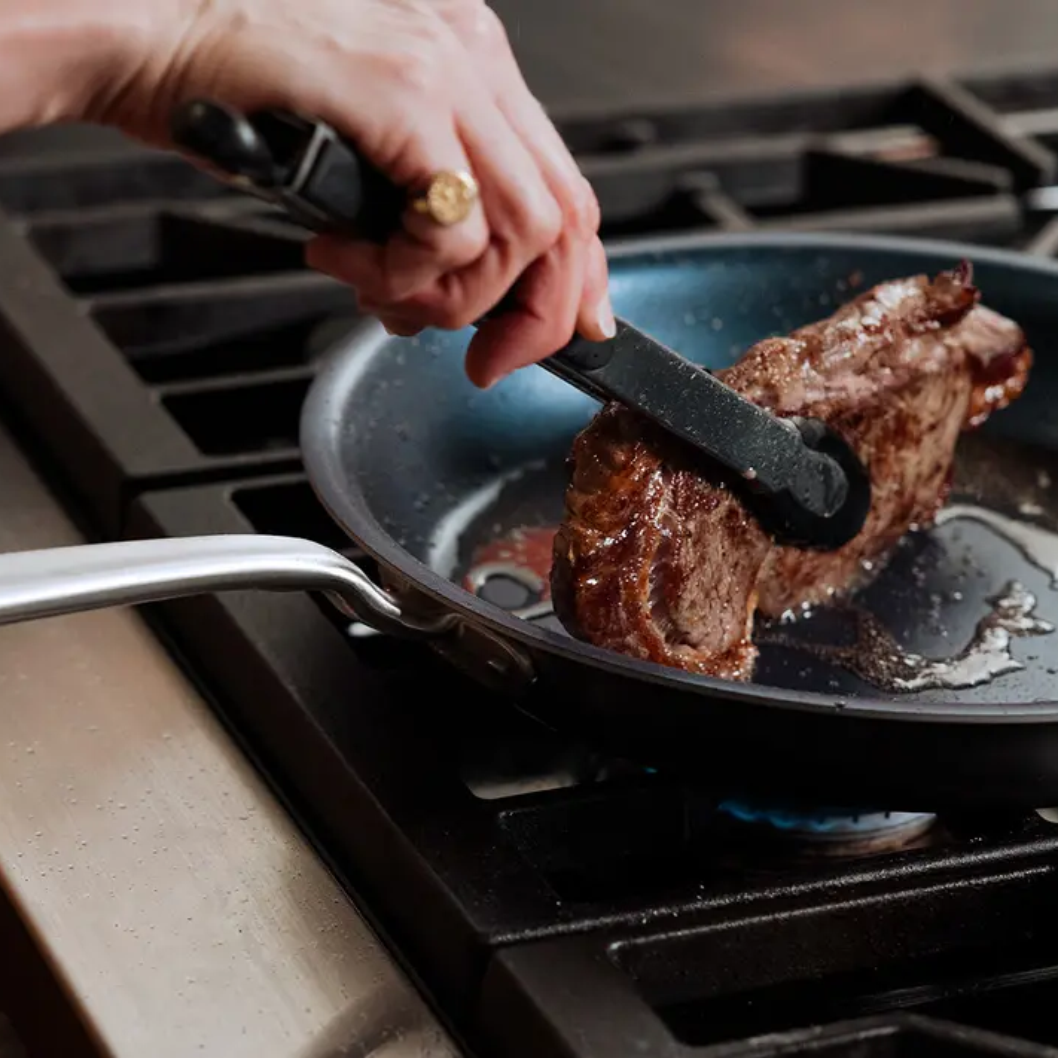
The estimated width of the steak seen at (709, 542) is 73 mm.
